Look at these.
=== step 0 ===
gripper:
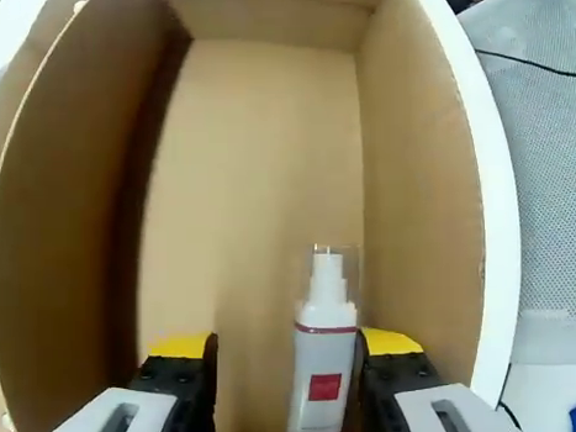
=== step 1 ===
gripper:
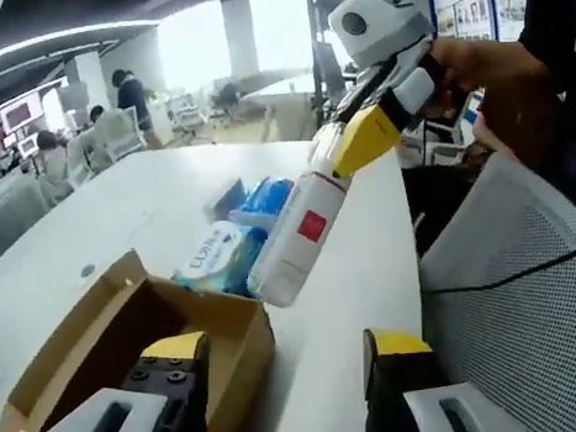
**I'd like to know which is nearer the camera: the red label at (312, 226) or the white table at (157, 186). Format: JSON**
{"value": "red label"}

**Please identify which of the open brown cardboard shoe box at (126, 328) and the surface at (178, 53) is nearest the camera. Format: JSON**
{"value": "open brown cardboard shoe box at (126, 328)"}

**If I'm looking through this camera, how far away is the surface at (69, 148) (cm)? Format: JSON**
{"value_cm": 175}

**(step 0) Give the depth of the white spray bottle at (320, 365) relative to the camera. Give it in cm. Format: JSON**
{"value_cm": 9}

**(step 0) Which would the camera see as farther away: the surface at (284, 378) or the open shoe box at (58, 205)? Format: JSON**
{"value": "surface at (284, 378)"}

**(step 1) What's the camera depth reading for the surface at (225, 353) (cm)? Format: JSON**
{"value_cm": 27}

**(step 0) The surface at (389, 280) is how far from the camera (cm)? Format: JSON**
{"value_cm": 11}

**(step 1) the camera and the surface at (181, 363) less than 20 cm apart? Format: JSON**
{"value": true}

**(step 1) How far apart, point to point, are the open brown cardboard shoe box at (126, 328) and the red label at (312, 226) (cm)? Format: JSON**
{"value_cm": 24}

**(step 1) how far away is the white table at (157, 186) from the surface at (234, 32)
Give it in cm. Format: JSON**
{"value_cm": 516}

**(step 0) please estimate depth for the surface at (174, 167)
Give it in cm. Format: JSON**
{"value_cm": 14}

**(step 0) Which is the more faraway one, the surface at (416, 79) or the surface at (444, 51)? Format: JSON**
{"value": "surface at (416, 79)"}

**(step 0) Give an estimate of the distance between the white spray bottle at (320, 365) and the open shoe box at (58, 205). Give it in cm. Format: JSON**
{"value_cm": 13}

